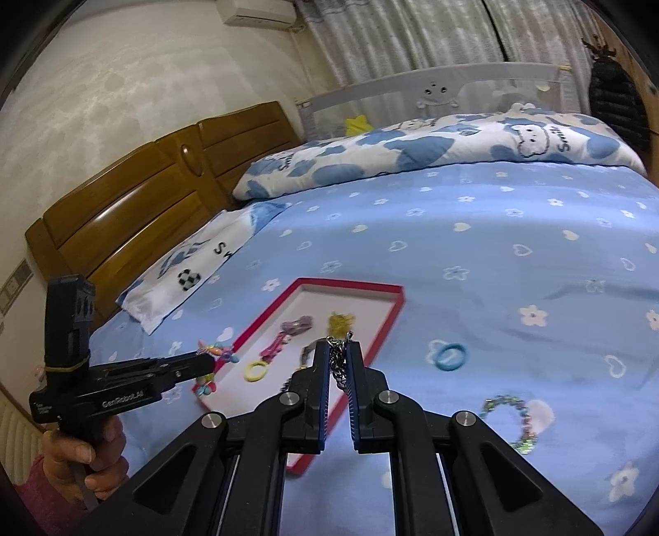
What's the depth to the wooden headboard at x=144, y=205? Reply in plain English. The distance from the camera to the wooden headboard at x=144, y=205 is 32 in.
What's the depth to the spot at x=454, y=244? Reply in plain English. The distance from the camera to the spot at x=454, y=244 is 17 in.
What's the depth to the spot at x=421, y=304? Reply in plain English. The distance from the camera to the spot at x=421, y=304 is 14 in.
